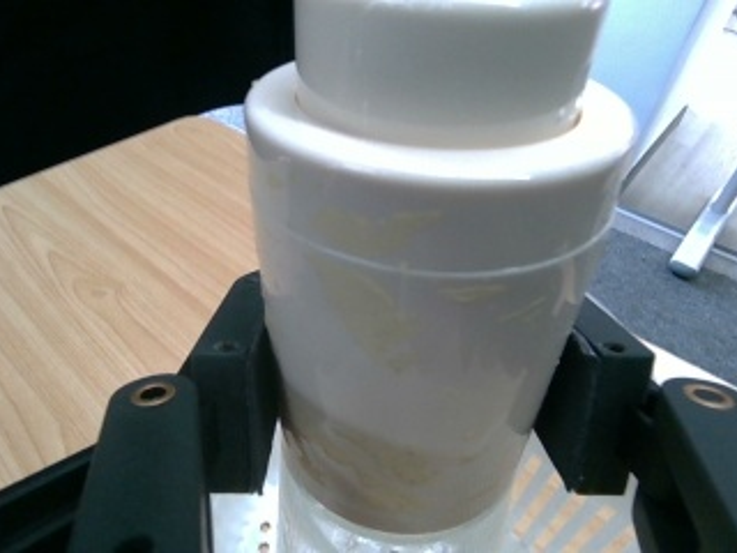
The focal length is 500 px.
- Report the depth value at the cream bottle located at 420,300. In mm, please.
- 56 mm, roughly.
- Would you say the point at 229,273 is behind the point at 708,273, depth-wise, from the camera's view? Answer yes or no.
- No
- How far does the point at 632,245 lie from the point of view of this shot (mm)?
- Maybe 1457 mm.
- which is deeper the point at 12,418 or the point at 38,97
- I think the point at 38,97.
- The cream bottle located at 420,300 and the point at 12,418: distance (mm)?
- Roughly 279 mm.
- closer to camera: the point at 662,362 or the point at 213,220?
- That would be the point at 662,362.
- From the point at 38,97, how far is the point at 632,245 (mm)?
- Somewhere around 1550 mm.
